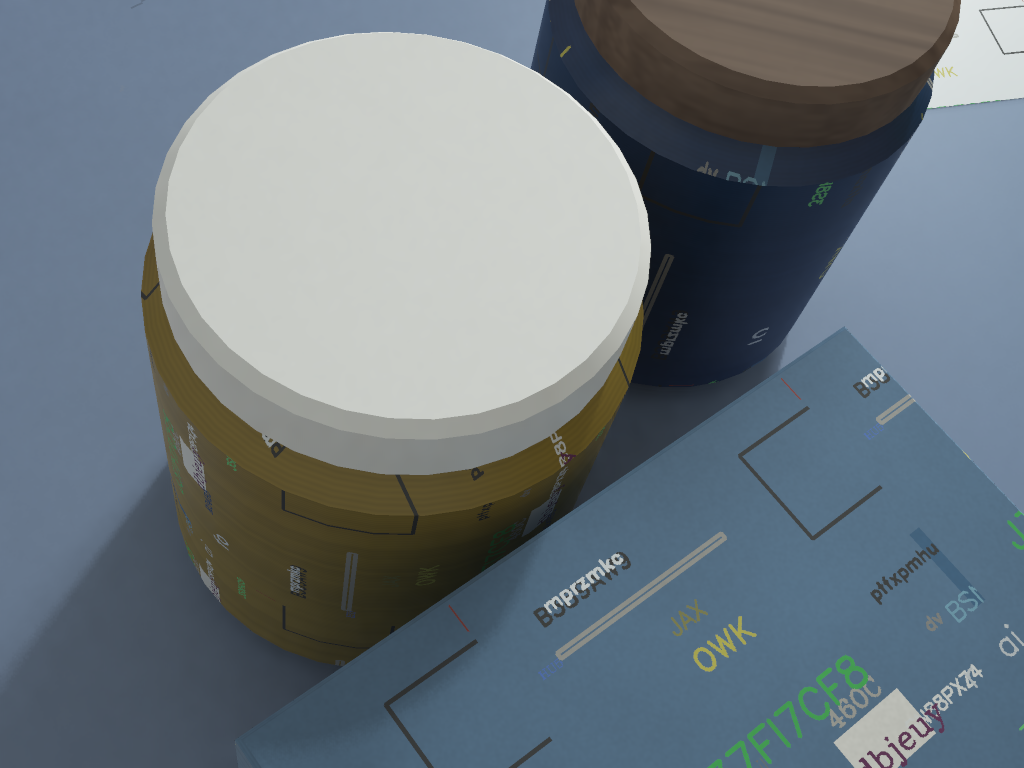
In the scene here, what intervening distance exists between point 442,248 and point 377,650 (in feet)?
0.187

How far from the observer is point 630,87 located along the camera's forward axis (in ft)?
0.756

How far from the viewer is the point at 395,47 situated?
0.676ft

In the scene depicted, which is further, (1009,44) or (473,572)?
(1009,44)

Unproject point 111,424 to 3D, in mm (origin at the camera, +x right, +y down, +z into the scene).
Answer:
(-83, 8, 275)

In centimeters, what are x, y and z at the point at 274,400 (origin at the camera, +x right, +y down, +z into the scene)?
(-3.1, 0.2, 17.5)

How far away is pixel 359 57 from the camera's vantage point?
8.03 inches

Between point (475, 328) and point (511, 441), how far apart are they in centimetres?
1.6

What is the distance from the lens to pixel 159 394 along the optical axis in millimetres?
206

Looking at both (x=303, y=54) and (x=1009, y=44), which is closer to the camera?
(x=303, y=54)

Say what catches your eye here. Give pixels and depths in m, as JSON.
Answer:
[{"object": "jar", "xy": [384, 326], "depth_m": 0.181}]

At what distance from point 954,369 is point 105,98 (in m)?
0.211

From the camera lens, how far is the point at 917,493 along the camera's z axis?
208 mm

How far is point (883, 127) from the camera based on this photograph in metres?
0.236

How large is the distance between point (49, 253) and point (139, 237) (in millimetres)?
20

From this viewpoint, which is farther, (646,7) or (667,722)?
(646,7)

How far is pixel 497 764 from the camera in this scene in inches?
7.00

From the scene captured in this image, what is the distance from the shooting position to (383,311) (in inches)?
7.18
